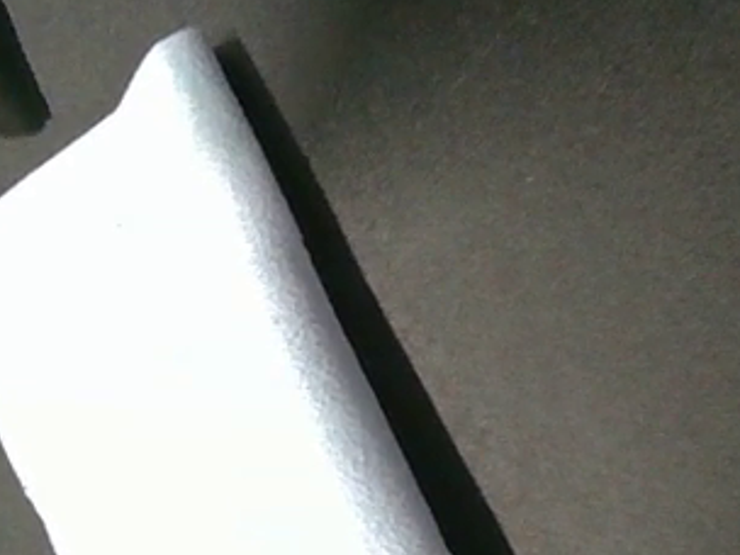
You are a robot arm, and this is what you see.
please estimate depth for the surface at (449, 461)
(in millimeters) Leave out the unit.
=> 149
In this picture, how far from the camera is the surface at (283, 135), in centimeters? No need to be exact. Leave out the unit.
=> 17
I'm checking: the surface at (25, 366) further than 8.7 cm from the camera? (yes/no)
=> Yes.
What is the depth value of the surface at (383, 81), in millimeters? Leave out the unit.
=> 161
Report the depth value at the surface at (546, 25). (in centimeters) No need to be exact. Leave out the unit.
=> 15
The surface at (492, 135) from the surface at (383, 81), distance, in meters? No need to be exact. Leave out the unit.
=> 0.02
